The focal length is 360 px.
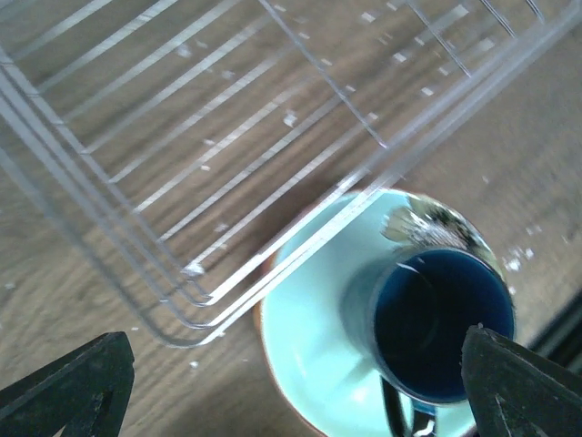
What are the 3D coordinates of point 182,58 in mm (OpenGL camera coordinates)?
(-100, 145, -314)

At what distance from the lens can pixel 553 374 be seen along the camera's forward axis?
0.065 metres

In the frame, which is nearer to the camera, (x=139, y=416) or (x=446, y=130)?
(x=139, y=416)

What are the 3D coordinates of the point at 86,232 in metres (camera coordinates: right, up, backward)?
(-0.173, -0.009, -0.294)

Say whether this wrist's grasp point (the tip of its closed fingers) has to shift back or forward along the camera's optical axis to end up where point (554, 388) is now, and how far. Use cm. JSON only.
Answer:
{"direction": "back", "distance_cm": 3.3}

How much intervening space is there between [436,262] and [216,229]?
0.177 m

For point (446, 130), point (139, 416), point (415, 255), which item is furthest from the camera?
point (446, 130)

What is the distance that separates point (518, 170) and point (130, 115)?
1.205 ft

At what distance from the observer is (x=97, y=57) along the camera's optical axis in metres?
0.305

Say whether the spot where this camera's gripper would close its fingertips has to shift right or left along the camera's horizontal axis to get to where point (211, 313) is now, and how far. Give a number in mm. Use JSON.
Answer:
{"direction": "left", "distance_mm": 71}

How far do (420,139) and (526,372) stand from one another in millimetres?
299

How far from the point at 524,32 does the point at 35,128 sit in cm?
47.0

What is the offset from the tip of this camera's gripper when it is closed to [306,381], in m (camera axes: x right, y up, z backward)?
(0.008, -0.084, -0.169)

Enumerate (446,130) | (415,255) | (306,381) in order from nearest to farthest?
(415,255), (306,381), (446,130)

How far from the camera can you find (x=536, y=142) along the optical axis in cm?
35.3

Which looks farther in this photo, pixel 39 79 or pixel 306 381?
pixel 39 79

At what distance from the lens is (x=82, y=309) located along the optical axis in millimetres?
289

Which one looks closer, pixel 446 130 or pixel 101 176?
pixel 101 176

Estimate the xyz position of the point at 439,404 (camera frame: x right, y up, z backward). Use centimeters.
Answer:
(8.0, -10.1, -19.5)

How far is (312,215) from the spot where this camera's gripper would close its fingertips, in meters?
0.184

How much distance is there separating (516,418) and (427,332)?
213 mm

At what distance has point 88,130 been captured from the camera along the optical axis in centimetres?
30.0

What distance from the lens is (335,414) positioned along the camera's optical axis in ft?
0.864

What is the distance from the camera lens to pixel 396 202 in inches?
11.24

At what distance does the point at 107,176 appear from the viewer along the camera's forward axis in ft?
0.981

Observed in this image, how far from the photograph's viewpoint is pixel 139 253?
29.8cm

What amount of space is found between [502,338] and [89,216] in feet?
1.007
